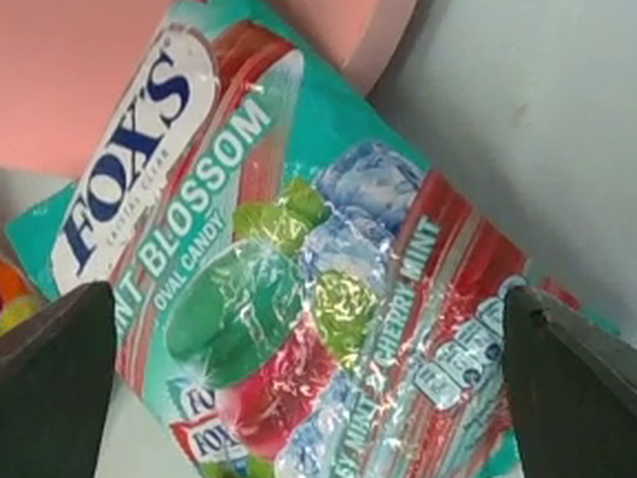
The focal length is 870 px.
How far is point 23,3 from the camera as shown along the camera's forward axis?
351 mm

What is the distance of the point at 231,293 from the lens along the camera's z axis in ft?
0.764

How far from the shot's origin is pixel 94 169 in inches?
10.31

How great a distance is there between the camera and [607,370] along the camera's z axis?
0.334ft

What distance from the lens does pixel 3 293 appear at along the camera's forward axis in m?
0.353

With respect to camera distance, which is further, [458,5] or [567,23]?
[458,5]

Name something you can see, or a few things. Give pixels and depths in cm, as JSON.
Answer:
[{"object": "teal bag", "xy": [282, 286], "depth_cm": 22.6}]

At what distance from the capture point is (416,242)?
0.680 ft

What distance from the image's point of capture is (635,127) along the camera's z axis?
0.661 ft

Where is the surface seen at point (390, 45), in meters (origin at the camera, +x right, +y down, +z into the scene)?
(0.019, -0.052, 0.231)

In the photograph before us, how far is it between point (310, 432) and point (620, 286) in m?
0.086

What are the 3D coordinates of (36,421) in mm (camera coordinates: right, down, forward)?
(-35, 23, 108)

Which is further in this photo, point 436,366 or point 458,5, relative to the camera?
point 458,5

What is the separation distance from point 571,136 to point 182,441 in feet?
0.462

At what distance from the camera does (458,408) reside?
0.211m

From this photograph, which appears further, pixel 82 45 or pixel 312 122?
pixel 82 45

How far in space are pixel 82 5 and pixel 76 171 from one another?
0.205 ft

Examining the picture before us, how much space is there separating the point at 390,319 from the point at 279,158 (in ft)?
0.162
